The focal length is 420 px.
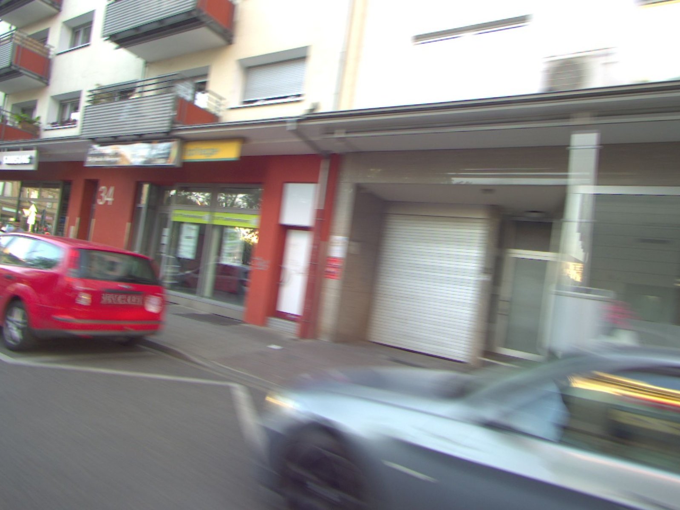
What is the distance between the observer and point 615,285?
10403 millimetres

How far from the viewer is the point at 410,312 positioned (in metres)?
9.40

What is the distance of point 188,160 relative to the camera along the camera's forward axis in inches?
389

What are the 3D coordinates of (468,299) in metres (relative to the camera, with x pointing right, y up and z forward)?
(2.72, -0.90, 8.76)

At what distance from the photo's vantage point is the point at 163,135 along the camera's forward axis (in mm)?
10039

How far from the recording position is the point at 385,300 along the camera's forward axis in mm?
9786

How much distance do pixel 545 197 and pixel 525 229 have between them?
2.06 metres

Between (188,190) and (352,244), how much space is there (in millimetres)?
5694

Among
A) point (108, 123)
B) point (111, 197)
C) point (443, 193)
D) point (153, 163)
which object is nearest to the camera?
point (443, 193)

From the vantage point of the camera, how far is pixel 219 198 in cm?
1079

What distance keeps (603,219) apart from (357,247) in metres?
4.85

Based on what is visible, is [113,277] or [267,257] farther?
[267,257]

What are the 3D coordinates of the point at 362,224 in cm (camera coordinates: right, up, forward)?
(51, 64, 919)

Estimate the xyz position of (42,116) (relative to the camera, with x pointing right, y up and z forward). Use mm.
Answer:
(-11291, 5063, 16339)

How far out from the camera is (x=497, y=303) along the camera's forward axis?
9434 millimetres

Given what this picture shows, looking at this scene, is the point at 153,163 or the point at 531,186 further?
the point at 153,163

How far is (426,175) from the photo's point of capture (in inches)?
312

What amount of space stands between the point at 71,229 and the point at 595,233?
1571 cm

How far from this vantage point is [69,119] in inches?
658

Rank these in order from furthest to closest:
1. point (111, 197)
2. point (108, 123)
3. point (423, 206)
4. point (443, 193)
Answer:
point (111, 197) → point (108, 123) → point (423, 206) → point (443, 193)

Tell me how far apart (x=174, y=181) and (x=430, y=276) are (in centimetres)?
738

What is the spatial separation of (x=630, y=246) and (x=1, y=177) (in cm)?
2265
